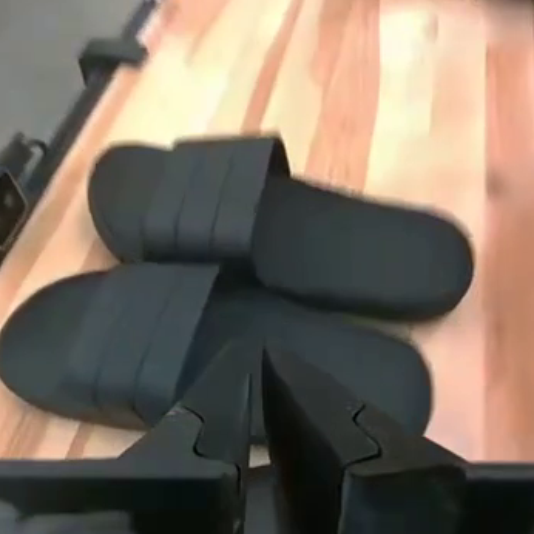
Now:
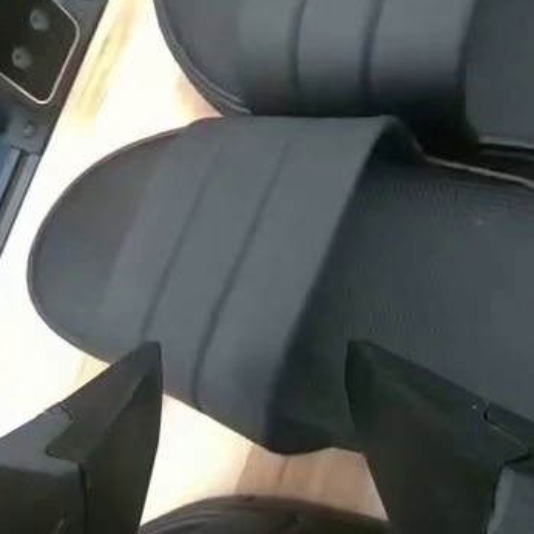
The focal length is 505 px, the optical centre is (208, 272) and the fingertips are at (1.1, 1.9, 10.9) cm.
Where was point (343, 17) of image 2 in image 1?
[200, 216]
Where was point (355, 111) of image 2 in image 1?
[205, 261]
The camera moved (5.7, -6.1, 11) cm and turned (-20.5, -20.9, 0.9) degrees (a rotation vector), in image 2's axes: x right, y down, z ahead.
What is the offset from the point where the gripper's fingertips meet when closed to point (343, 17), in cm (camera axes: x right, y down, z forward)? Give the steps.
In image 1: (200, 216)
Lens distortion: small
Without the rotation = (200, 216) rotated by (20.5, 20.9, -0.9) degrees = (402, 2)
Disparity in x = 402 − 343 = 59 px
Pixels from centre = 402 − 208 = 194 px
Depth = (focal length × move right − pixels from centre × move ahead) / disparity = (505 × 5.7 − 194 × 11) / 59 = (2878.5 − 2134) / 59 = 744.5 / 59 = 12.6 cm
Right of the camera = (x − centre x) × depth / focal length = (343 − 208) × 12.6 / 505 = 3.4 cm
Down from the camera = (y − centre y) × depth / focal length = (17 − 272) × 12.6 / 505 = -6.4 cm
From the fingertips = (right, down, depth) − fingertips = (3.4, -6.4, 12.6) − (1.1, 1.9, 10.9) = (2.3, -8.3, 1.7) cm
Between the fingers? no
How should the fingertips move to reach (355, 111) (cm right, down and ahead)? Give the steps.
In image 1: (205, 261)
Lens distortion: small
Without the rotation = (205, 261) rotated by (20.5, 20.9, -0.9) degrees = (406, 59)
Disparity in y = 59 − 111 = -52 px
Pixels from centre = 59 − 272 = -213 px
Depth = (focal length × move down − pixels from centre × move ahead) / disparity = (505 × (-6.1) − (-213) × 11) / (-52) = (-3080.5 − (-2343)) / (-52) = -737.5 / (-52) = 14.2 cm
Right of the camera = (x − centre x) × depth / focal length = (355 − 208) × 14.2 / 505 = 4.1 cm
Down from the camera = (y − centre y) × depth / focal length = (111 − 272) × 14.2 / 505 = -4.5 cm
From the fingertips = (right, down, depth) − fingertips = (4.1, -4.5, 14.2) − (1.1, 1.9, 10.9) = (3.0, -6.4, 3.3) cm
Between the fingers? no
